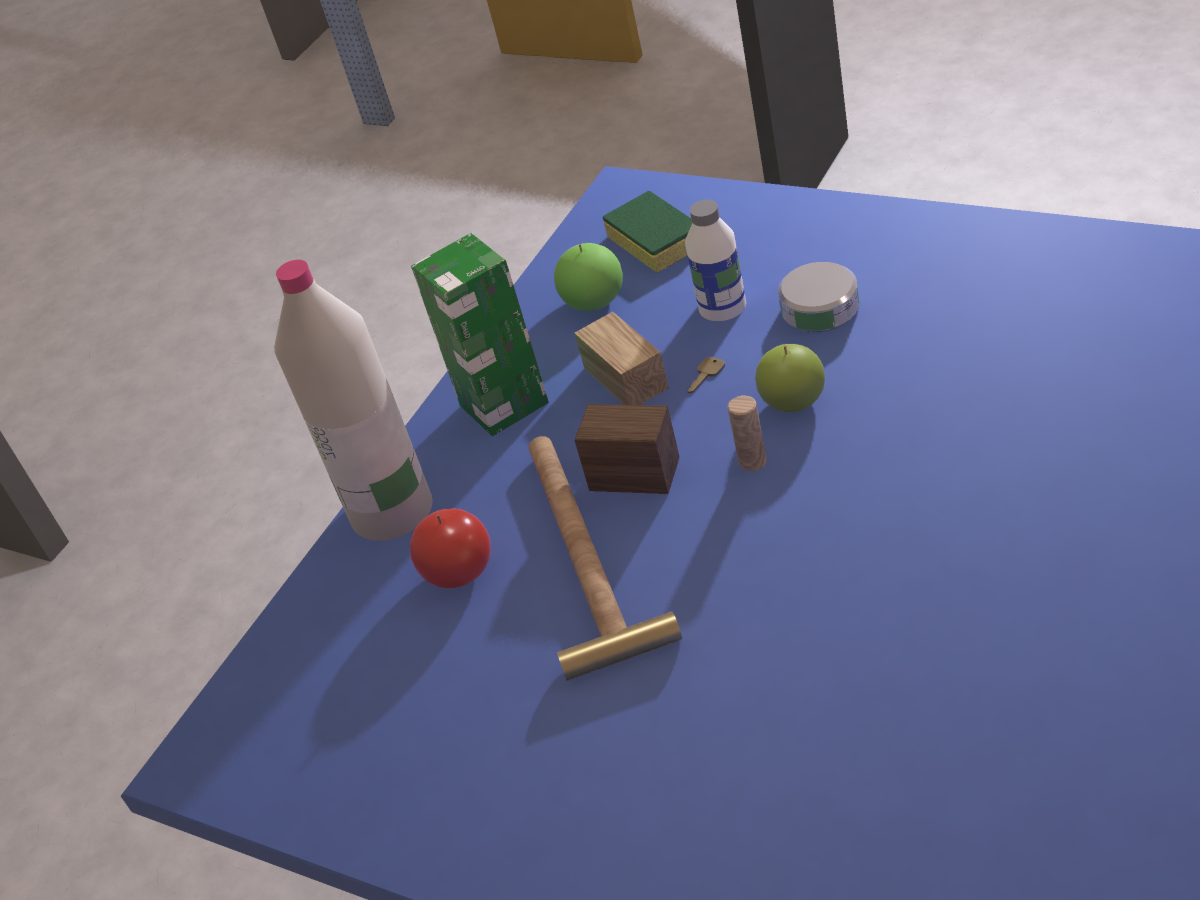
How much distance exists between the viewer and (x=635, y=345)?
5.498ft

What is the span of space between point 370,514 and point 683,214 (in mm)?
547

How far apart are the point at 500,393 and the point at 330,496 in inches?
48.51

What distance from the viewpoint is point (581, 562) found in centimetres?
149.9

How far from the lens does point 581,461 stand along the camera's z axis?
1573 millimetres

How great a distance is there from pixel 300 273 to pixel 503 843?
0.531m

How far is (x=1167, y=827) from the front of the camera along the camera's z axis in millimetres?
1207

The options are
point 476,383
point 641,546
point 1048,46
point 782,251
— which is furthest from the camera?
point 1048,46

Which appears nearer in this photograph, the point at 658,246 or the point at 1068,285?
the point at 1068,285

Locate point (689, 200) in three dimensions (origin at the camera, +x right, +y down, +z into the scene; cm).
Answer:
(10.9, -30.3, 193.9)

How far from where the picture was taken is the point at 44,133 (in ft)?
13.393

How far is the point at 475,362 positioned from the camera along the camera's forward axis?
1630mm

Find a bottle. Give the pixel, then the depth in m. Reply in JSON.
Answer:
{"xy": [349, 408], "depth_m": 1.495}

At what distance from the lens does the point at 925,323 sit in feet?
5.530

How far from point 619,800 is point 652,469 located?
358 mm

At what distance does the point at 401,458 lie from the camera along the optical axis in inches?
61.64

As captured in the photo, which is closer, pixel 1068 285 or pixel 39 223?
pixel 1068 285

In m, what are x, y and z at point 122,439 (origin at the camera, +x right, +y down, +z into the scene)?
(-0.922, -0.020, 3.079)

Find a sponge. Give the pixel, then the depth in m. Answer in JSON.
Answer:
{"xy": [649, 230], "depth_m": 1.857}
